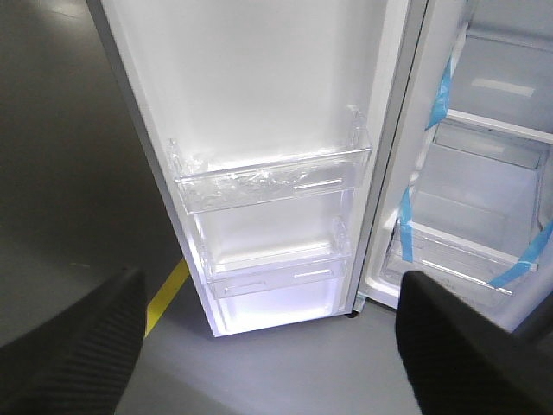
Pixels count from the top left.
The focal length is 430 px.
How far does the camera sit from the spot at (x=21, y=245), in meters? about 1.399 m
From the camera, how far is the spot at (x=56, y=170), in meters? about 1.608 m
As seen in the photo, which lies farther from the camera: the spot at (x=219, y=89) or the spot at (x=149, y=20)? the spot at (x=219, y=89)
